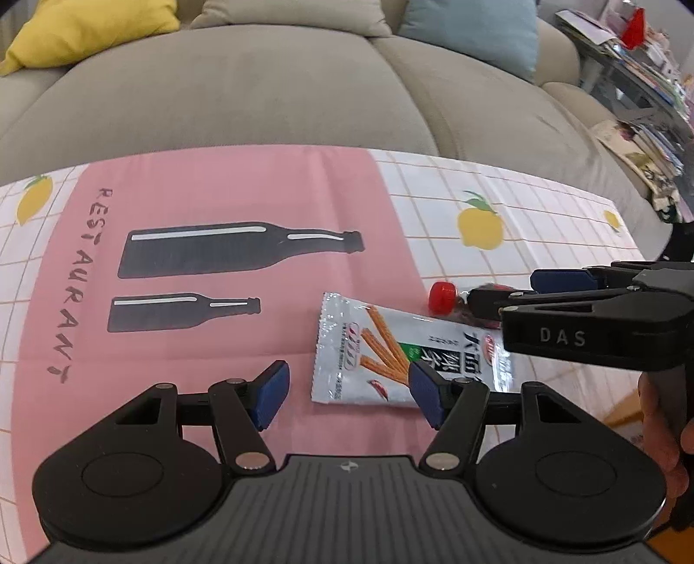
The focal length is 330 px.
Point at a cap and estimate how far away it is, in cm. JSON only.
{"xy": [444, 292], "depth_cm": 19.3}
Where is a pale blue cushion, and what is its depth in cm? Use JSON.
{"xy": [497, 32], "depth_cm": 60.7}
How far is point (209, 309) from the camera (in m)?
0.18
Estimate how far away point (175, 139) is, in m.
0.26
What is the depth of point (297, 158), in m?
0.27
